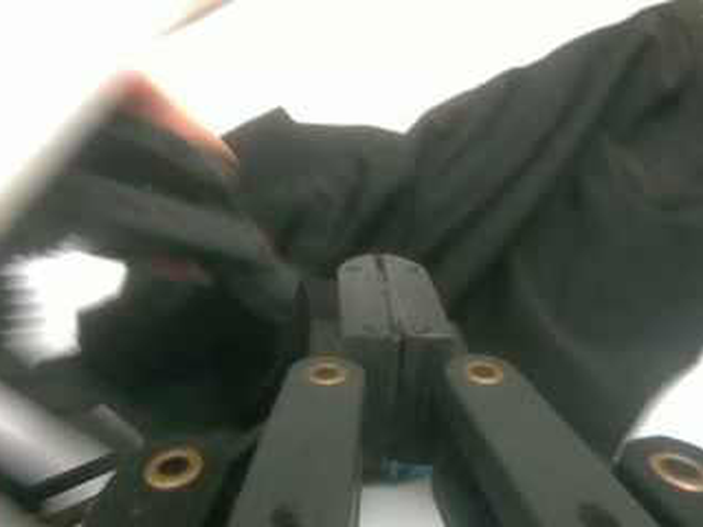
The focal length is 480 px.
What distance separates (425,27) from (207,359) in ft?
0.907

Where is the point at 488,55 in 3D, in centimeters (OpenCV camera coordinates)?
(9.0, -13.7, 31.6)

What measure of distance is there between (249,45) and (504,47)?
17.7cm

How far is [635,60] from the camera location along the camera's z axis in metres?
0.258

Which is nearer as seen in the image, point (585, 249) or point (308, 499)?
point (308, 499)

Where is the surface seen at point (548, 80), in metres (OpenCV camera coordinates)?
(0.105, -0.098, 0.258)

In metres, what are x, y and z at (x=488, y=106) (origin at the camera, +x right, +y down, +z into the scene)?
(0.071, -0.082, 0.252)

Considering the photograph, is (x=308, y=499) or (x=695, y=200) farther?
(x=695, y=200)

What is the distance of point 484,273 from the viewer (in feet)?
0.719

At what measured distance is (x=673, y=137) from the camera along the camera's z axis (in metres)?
0.243

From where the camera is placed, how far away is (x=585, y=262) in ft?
0.713

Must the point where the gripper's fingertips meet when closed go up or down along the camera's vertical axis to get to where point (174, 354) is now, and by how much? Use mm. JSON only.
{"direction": "down", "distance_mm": 29}

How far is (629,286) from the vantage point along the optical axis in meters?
0.209

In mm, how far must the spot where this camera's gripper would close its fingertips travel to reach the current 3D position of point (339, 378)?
45

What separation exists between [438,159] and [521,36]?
15.3 cm

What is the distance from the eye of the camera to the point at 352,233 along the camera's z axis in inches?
8.61

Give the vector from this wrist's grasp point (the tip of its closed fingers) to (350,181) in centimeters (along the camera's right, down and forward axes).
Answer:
(-0.6, -4.7, 11.9)

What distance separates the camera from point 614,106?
251mm

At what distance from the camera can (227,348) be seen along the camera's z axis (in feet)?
0.615

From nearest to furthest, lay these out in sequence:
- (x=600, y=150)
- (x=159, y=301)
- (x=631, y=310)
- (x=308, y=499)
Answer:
(x=308, y=499)
(x=159, y=301)
(x=631, y=310)
(x=600, y=150)

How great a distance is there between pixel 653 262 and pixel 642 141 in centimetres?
7.1

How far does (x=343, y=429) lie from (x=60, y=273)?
0.240m

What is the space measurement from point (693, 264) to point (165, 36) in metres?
0.367

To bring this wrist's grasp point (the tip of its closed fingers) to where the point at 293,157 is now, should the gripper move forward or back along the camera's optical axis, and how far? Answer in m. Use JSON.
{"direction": "forward", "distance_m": 0.128}

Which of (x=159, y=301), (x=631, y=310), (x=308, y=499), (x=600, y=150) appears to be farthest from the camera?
(x=600, y=150)

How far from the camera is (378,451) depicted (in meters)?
0.079

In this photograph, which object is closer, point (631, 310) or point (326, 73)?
point (631, 310)
